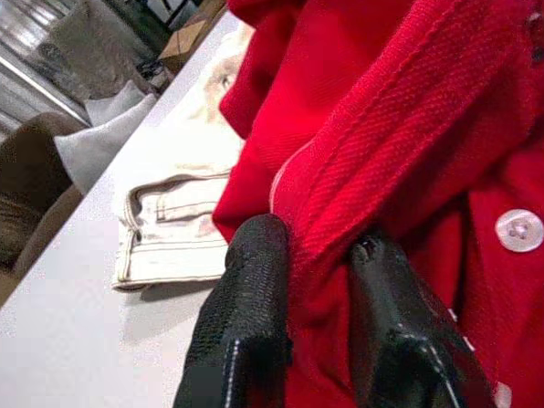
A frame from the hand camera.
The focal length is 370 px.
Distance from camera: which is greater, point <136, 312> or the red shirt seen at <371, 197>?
Point <136, 312>.
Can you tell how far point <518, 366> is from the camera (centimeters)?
8 centimeters.
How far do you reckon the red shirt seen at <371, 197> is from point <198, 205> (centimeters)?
24 centimeters.
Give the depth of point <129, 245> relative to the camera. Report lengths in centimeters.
32 centimeters.
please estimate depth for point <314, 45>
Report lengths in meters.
0.12 meters.
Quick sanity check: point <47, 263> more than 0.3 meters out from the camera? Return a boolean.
True
